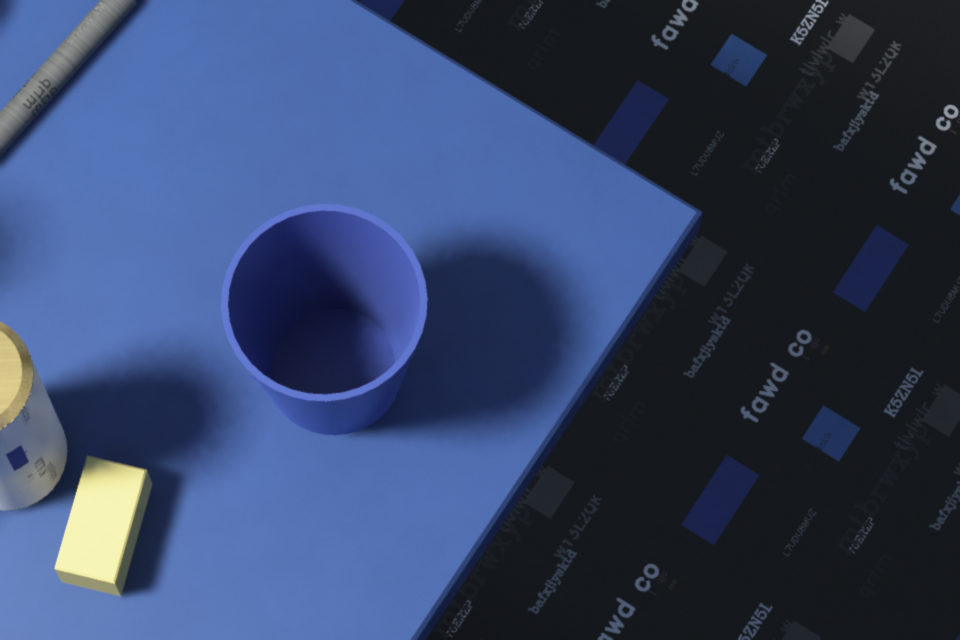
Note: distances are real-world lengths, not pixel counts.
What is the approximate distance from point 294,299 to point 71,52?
162 millimetres

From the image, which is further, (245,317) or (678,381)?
(678,381)

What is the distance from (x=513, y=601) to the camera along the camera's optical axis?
2.37 m

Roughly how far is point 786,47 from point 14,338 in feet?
3.59

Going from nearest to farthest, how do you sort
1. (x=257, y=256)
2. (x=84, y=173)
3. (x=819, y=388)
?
(x=257, y=256)
(x=84, y=173)
(x=819, y=388)

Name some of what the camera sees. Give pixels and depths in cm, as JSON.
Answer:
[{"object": "block", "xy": [103, 525], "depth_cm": 157.0}]

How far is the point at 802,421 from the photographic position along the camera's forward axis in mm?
2405

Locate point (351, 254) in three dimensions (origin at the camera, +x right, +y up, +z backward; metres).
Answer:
(-0.056, 0.029, -1.567)

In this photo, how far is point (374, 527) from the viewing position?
159.8 centimetres

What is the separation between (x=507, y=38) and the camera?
248.4 cm

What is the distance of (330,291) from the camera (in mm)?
1606

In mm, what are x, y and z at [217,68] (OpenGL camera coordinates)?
(-121, 116, -1661)

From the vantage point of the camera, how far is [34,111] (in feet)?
5.39

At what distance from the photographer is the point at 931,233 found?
2442 mm

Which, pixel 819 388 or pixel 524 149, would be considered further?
pixel 819 388

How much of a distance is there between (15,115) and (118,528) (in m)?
0.20

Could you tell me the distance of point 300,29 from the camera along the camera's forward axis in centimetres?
166.6

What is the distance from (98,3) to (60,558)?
267mm
